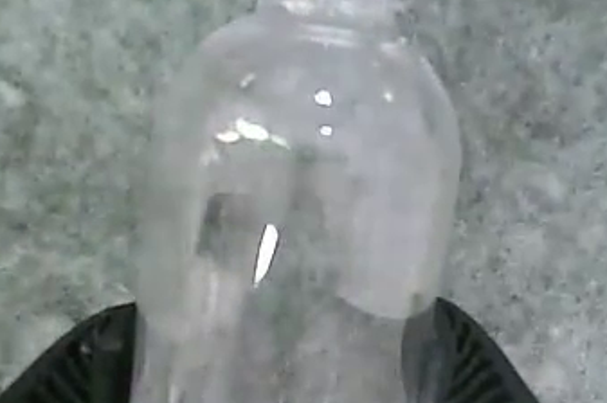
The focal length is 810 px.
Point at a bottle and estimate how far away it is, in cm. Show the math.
Position in the image: (305, 186)
Edge pixels: (140, 248), (439, 287)
Span in pixels = √((439 − 140)² + (287 − 248)²) = 302 px
Real span ≈ 4.9 cm
Distance = focal length × real span ÷ span in pixels = 810 × 4.9 ÷ 302 = 13.1 cm
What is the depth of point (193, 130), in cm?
11.9
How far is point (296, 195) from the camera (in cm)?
12.1
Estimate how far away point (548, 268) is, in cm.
14.7
